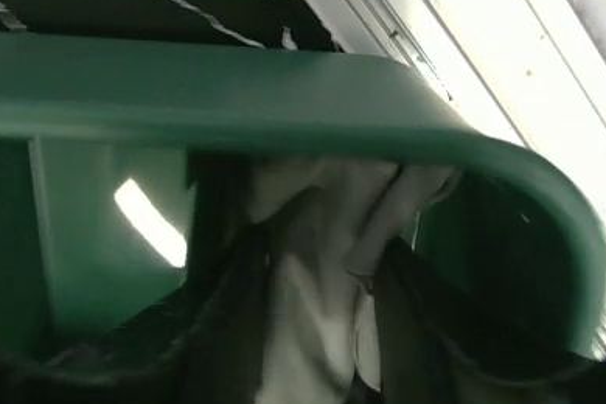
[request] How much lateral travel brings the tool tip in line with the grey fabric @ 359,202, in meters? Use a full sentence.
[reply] To line the gripper up with the grey fabric @ 359,202, it needs to move 0.01 m right.
